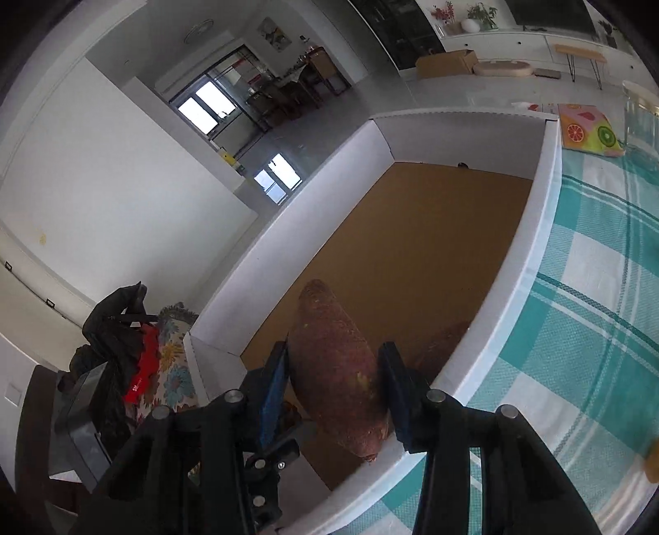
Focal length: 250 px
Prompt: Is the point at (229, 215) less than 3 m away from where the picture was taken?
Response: Yep.

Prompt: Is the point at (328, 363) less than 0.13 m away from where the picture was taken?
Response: Yep.

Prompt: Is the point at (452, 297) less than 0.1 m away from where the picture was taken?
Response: Nope.

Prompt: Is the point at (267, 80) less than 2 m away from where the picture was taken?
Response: Nope.

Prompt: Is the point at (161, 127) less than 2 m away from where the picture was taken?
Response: Yep.

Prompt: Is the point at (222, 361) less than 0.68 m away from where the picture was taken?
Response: Yep.

